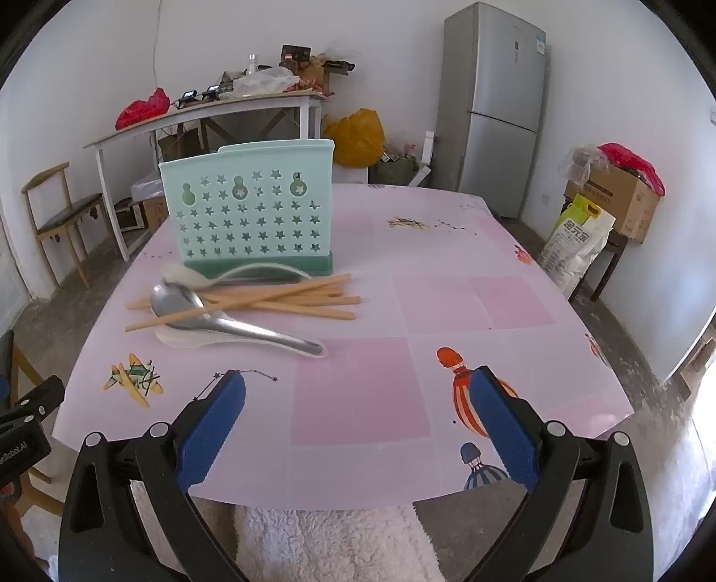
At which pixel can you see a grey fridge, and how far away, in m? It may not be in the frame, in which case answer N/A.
x=496, y=108, 1.313 m

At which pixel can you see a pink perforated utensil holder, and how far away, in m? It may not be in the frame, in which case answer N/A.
N/A

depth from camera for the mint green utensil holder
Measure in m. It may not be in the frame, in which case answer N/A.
0.250 m

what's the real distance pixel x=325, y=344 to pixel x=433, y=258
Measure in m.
0.197 m

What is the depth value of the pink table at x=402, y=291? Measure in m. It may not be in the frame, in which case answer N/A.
0.290 m

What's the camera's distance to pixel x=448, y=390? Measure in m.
0.195 m

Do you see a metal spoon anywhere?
yes

